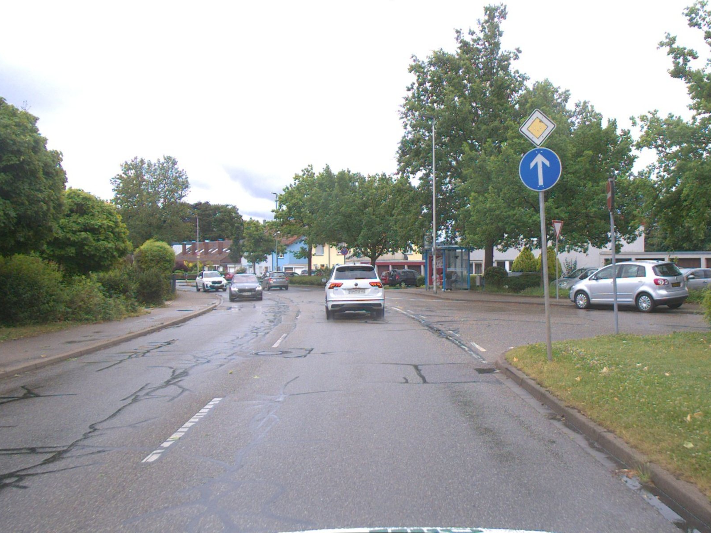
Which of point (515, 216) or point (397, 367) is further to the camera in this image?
point (515, 216)

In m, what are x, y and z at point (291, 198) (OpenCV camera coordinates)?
(-5.82, -5.92, 66.14)

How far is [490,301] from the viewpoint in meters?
29.8

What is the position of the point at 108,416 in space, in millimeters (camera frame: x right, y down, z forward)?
(-2611, 1514, 7724)

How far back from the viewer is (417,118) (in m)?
40.7

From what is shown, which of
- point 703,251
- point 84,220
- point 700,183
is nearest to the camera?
point 84,220

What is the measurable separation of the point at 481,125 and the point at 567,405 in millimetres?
35757

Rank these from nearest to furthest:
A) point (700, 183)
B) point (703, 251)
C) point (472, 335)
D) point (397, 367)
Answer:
point (397, 367) < point (472, 335) < point (700, 183) < point (703, 251)

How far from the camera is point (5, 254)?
17.8 metres

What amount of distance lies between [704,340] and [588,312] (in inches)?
455

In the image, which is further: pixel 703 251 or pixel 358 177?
pixel 358 177

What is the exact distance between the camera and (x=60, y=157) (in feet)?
57.7

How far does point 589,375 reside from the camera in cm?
835

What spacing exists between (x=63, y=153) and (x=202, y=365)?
8392mm

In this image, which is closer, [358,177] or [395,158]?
[395,158]

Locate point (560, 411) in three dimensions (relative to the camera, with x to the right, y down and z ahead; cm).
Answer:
(214, 144, 741)

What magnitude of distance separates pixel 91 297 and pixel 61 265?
1.86 m

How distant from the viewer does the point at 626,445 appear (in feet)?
18.8

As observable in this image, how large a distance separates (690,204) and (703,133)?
8.77ft

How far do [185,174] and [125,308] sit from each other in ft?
164

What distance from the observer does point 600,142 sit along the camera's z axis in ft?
105

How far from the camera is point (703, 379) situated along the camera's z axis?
7.53 m

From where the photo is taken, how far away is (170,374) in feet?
35.4
